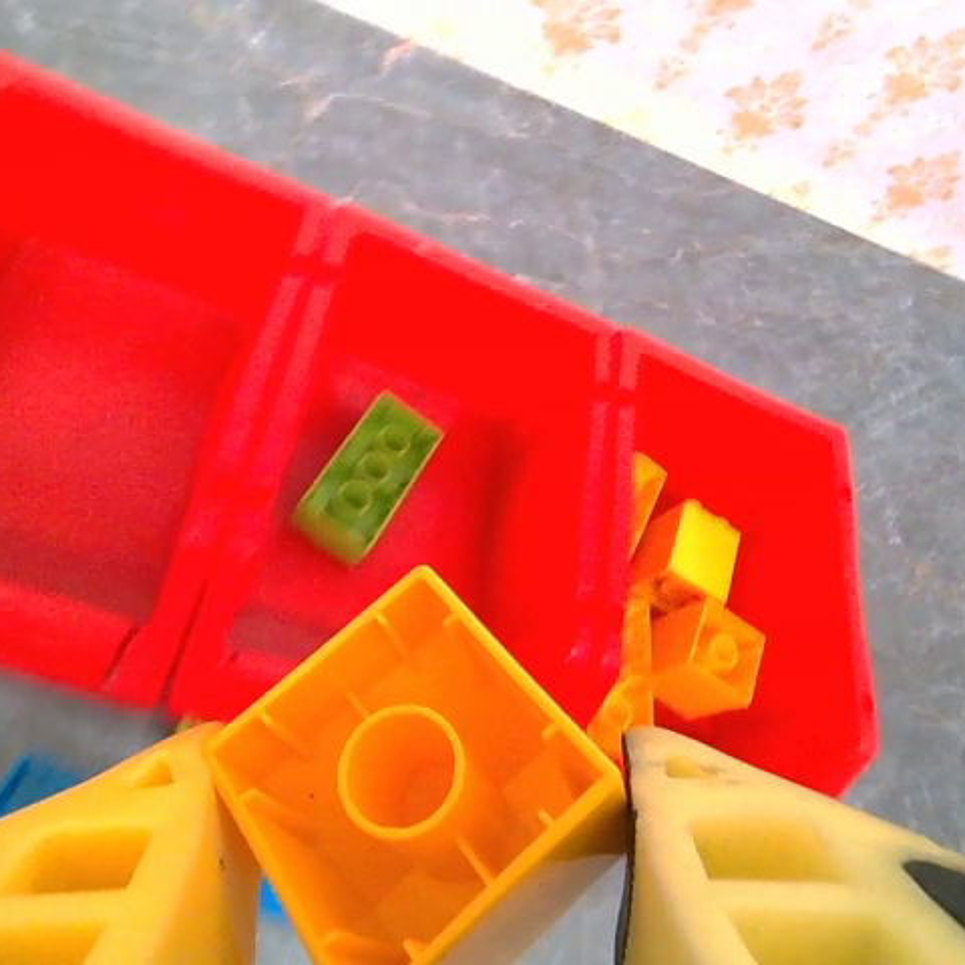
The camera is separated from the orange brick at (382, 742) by 83 millimeters.
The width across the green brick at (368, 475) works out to 31 millimeters.
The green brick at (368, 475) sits 310 millimeters from the camera.
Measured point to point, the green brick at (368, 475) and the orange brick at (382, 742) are 230 millimeters apart.
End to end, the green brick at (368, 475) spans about 69 millimeters.
